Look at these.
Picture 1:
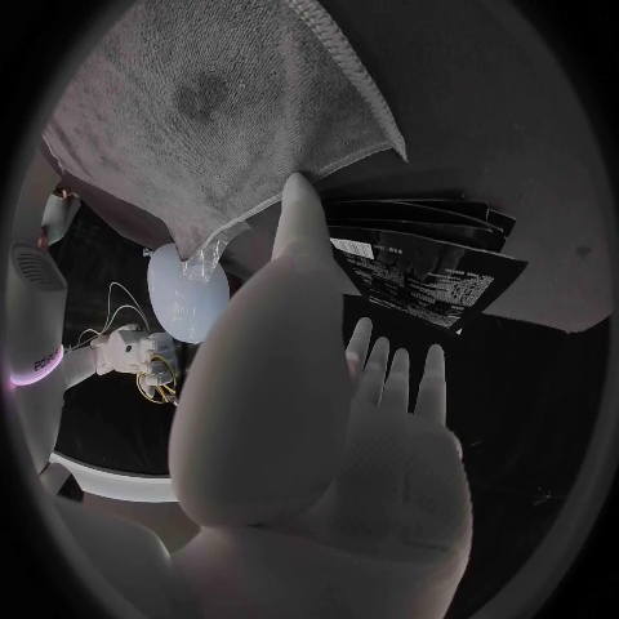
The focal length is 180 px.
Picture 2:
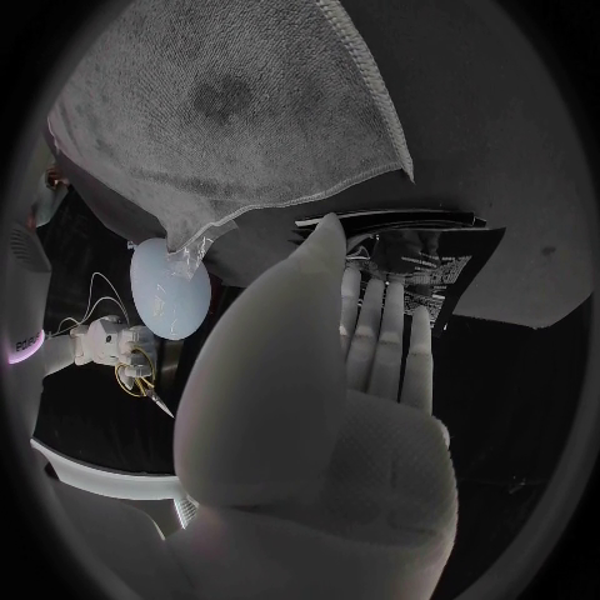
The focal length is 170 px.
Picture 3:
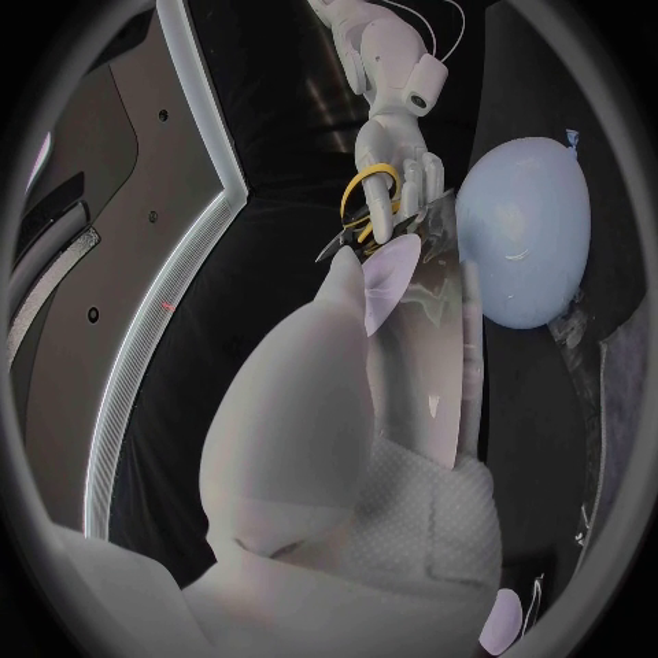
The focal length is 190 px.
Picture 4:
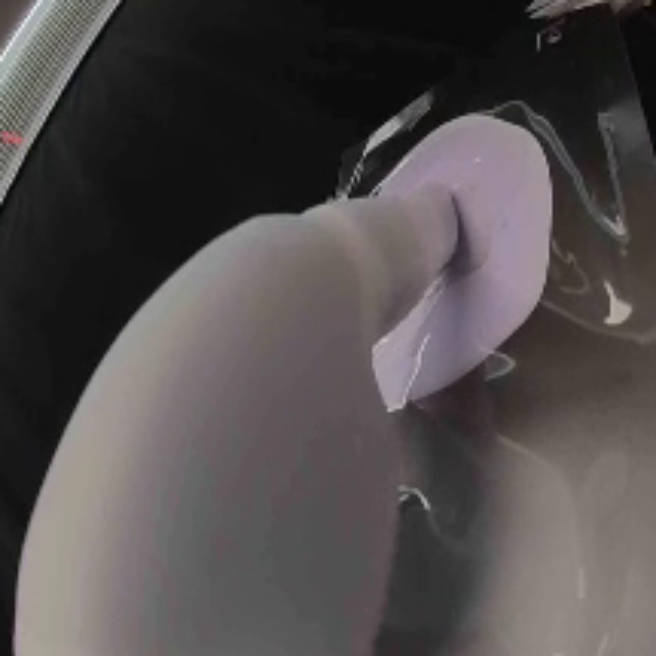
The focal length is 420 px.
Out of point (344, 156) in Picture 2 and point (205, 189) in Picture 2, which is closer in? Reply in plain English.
In the depth comparison of point (344, 156) in Picture 2 and point (205, 189) in Picture 2, the closer one is point (344, 156) in Picture 2.
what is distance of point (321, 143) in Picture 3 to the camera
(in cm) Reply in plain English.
Along the camera's viewing axis, point (321, 143) in Picture 3 is 102.3 centimeters out.
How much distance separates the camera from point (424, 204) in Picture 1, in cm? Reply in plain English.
Measured from the camera, point (424, 204) in Picture 1 is 7.2 centimeters away.
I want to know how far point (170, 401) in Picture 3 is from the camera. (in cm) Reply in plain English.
Looking through the camera, point (170, 401) in Picture 3 is about 77.8 centimeters away.
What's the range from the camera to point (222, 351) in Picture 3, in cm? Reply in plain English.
Point (222, 351) in Picture 3 appears at a camera distance of 85.1 centimeters.
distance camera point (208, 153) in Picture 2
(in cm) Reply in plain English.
The camera depth at point (208, 153) in Picture 2 is 9.9 centimeters.
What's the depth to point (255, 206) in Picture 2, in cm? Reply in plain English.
As far as I can tell, point (255, 206) in Picture 2 is 14.3 centimeters from the camera.
